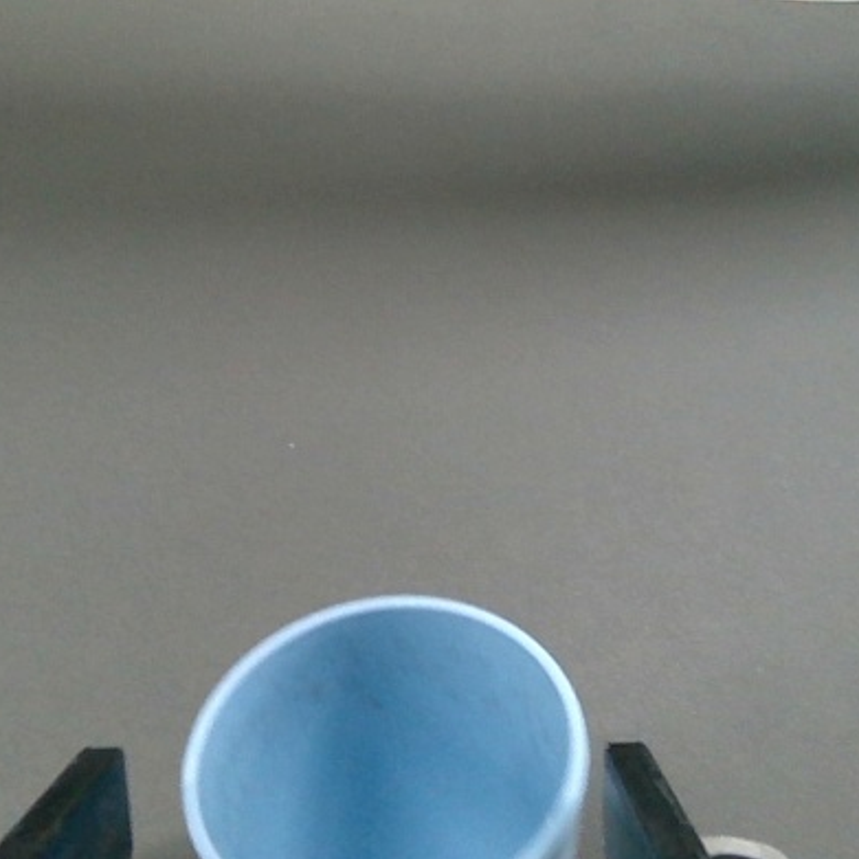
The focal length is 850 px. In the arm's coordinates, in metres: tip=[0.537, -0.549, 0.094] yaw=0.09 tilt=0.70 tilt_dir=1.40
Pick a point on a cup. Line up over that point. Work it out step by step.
Cup: pixel (383, 767)
Spot straight below the gripper: (336, 853)
Gap right in the image ≈ 0.009 m
Gap up in the image ≈ 0.017 m
Image right, in the arm's axes = (cos(yaw), sin(yaw)) = (cos(0.09), sin(0.09)) = (0.996, 0.090)
Image up, in the arm's axes = (-sin(yaw), cos(yaw)) = (-0.090, 0.996)
Move = gap right * image right + gap up * image up = 0.009 * (0.996, 0.090) + 0.017 * (-0.090, 0.996) = (0.007, 0.018) m
Target = tip + move = (0.537, -0.549) + (0.007, 0.018) = (0.544, -0.531) m
Distance to move = sqrt(0.007^2 + 0.018^2) = 0.019 m
Lined up before the move (within 0.02 m)? 0.019 < 0.02, so yes
